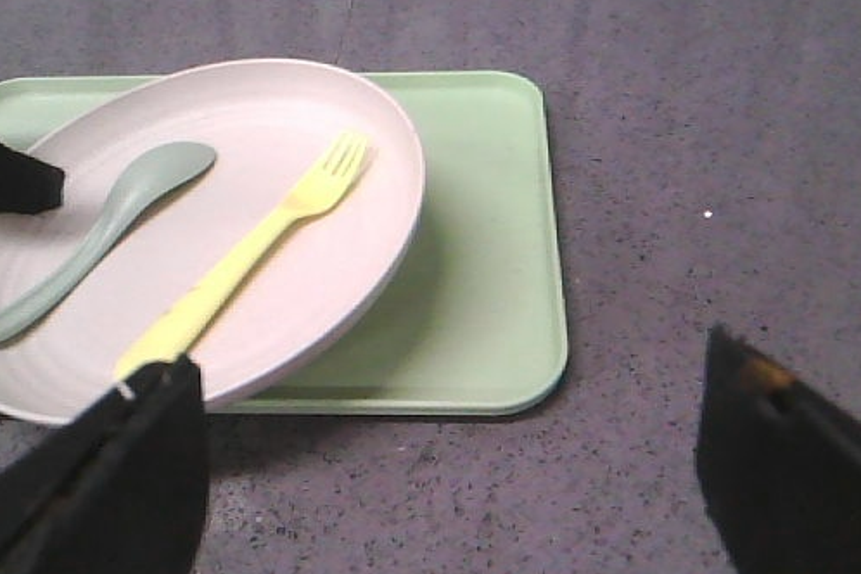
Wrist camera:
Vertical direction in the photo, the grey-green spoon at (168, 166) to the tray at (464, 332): down.
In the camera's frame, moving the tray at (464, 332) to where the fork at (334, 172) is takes 6.8cm left, 7.6cm up and 6.3cm forward.
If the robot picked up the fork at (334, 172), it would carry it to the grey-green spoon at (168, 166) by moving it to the left in the frame.
